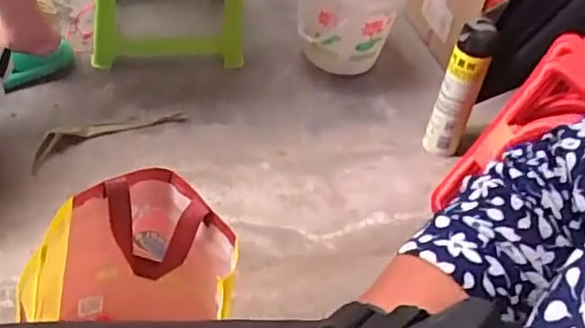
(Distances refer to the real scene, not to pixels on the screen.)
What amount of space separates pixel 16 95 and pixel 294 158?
21.55 inches

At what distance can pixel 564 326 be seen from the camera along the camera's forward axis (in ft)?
0.76

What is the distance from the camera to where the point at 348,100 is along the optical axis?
126.9cm

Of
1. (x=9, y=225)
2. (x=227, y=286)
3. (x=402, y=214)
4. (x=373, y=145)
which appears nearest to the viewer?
(x=227, y=286)

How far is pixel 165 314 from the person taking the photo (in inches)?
31.60

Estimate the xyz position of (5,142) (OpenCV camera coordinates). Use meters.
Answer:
(-0.512, -0.038, 1.042)

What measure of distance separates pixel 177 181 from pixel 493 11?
2.364 feet

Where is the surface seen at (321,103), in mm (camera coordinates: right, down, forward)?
(56, -123, 1251)

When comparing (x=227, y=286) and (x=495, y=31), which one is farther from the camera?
(x=495, y=31)

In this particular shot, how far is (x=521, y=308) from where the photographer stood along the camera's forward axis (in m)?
0.33

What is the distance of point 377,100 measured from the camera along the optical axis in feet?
4.21

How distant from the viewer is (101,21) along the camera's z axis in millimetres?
1210

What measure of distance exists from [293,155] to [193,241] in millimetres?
482

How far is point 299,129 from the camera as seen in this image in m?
1.20

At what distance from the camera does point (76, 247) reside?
0.72 meters

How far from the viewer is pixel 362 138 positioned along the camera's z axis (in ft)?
3.98

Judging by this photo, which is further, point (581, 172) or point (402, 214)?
point (402, 214)

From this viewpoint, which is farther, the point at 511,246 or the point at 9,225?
the point at 9,225

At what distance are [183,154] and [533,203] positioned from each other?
80.7 centimetres

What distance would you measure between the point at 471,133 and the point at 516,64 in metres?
0.19

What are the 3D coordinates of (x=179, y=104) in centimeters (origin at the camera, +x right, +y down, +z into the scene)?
(-22.3, -11.8, 118.8)

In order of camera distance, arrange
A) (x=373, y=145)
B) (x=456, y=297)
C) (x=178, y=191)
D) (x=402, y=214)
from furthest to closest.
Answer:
(x=373, y=145), (x=402, y=214), (x=178, y=191), (x=456, y=297)

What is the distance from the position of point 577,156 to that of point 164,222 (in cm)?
50.4
